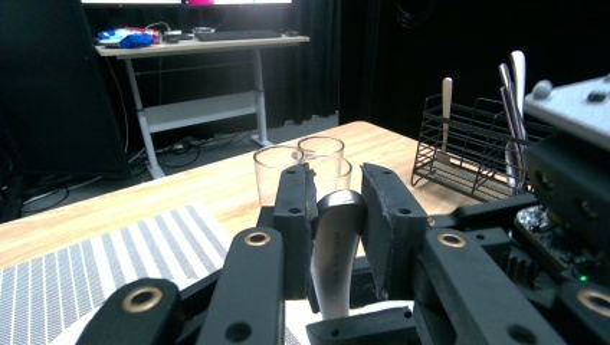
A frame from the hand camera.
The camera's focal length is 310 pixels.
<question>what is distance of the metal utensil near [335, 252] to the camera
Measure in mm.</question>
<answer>111 millimetres</answer>
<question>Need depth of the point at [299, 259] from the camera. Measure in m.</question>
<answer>0.079 metres</answer>
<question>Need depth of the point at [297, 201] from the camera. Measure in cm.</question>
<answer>8.5 centimetres</answer>
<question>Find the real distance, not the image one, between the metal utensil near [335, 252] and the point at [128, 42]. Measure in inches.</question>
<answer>56.3 inches</answer>
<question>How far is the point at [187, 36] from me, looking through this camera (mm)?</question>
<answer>1545 millimetres</answer>
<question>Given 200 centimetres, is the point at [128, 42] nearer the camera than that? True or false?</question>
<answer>True</answer>
